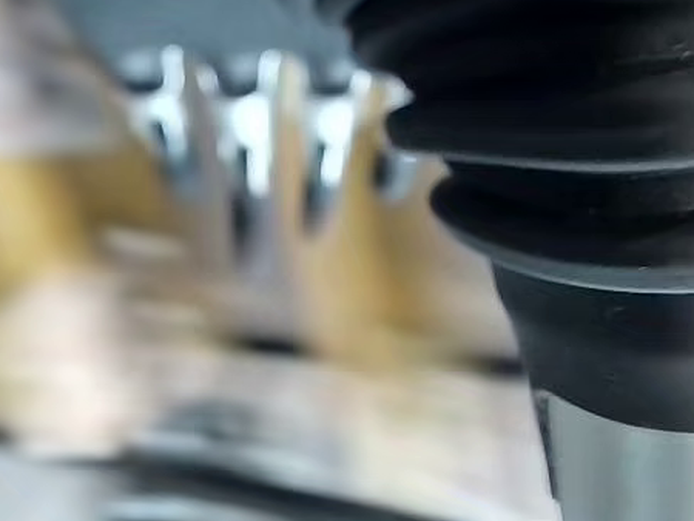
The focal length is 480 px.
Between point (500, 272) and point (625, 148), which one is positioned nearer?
point (625, 148)

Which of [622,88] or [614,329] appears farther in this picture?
[614,329]

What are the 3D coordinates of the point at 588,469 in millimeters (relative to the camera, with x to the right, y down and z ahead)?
(46, 40, 97)

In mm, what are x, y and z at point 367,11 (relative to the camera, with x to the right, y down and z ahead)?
(3, -39, 78)

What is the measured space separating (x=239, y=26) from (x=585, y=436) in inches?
4.14

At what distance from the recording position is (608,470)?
93 millimetres

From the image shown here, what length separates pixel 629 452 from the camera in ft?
0.29

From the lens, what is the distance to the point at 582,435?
0.10 meters

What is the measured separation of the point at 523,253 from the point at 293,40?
0.07 m

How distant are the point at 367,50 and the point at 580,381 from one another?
68 millimetres

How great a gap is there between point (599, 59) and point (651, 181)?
0.02 m

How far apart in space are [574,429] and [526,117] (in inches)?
2.50

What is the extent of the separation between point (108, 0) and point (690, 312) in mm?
113

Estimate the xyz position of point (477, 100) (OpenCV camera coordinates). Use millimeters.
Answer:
(18, -22, 69)

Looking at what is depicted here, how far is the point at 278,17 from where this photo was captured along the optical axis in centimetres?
9.3

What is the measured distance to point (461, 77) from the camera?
0.07 metres

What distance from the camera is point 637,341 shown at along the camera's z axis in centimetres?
7.9

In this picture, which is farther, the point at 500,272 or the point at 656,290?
the point at 500,272

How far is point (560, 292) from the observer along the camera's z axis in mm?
84

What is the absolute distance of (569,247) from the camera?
7.0 centimetres

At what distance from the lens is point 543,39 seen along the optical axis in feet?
0.21
